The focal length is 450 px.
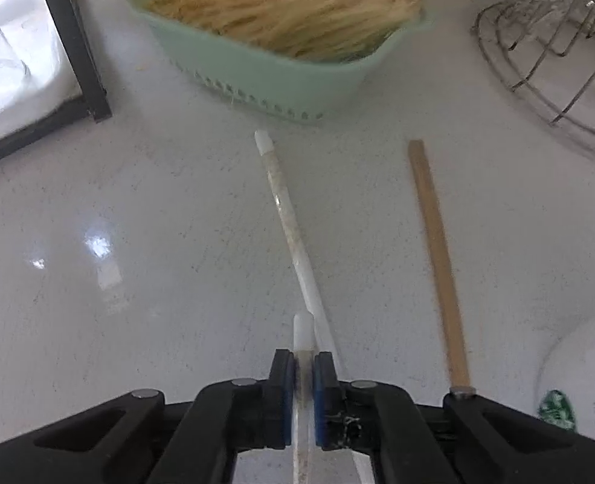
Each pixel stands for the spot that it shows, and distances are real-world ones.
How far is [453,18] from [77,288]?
298mm

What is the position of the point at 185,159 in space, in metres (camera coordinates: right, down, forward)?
(-0.056, -0.041, 0.220)

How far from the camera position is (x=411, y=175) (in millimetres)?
223

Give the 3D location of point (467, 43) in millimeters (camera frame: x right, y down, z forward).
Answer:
(116, -137, 276)

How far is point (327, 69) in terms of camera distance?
165mm

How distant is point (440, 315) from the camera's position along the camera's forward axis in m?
0.192

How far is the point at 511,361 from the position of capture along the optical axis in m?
0.185

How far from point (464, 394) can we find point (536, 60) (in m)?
0.279

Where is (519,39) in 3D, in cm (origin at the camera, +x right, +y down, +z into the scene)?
(16.1, -15.0, 28.0)

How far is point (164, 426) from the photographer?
0.279ft

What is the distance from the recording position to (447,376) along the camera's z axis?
0.181 meters

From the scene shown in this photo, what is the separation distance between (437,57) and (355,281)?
0.166m

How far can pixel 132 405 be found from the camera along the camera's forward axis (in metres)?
0.085

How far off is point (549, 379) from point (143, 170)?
21.5cm

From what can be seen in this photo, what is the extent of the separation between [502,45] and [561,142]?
0.269 feet

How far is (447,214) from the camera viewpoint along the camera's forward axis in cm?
21.5

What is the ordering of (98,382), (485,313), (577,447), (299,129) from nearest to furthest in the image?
(577,447)
(98,382)
(485,313)
(299,129)

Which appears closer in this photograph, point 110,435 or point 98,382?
point 110,435

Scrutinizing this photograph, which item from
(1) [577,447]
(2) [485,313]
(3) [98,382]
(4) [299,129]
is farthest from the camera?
(4) [299,129]

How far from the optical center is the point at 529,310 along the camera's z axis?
196 mm

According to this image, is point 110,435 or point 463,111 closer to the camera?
point 110,435

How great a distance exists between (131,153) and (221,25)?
3.12 inches

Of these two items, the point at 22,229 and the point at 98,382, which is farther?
the point at 22,229
